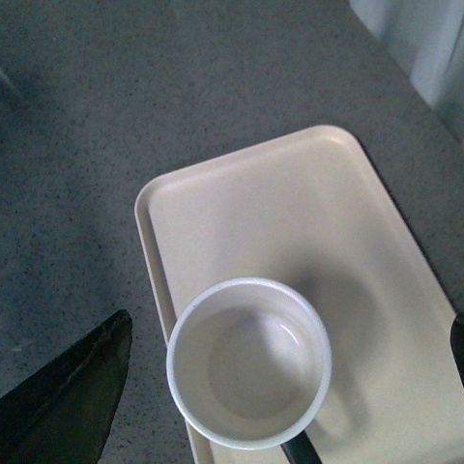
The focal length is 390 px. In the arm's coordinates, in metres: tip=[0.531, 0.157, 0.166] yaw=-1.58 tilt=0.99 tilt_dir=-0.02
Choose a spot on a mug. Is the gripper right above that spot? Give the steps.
Mug: at (247, 362)
Going straight down, the gripper lands at: (262, 390)
Offset right in the picture ≈ -0.011 m
Offset up in the picture ≈ 0.021 m
Picture right, in the arm's axes = (cos(yaw), sin(yaw)) = (cos(-1.58), sin(-1.58)) = (-0.009, -1.000)
Picture up, in the arm's axes = (-sin(yaw), cos(yaw)) = (1.000, -0.009)
Move = offset right × picture right + offset up × picture up = -0.011 × (-0.009, -1.000) + 0.021 × (1.000, -0.009) = (0.021, 0.011) m
Target = tip + move = (0.531, 0.157) + (0.021, 0.011) = (0.552, 0.168) m
Distance to move = √(0.021² + 0.011²) = 0.024 m
Lined up (within 0.02 m)? 0.024 ≥ 0.02, so no
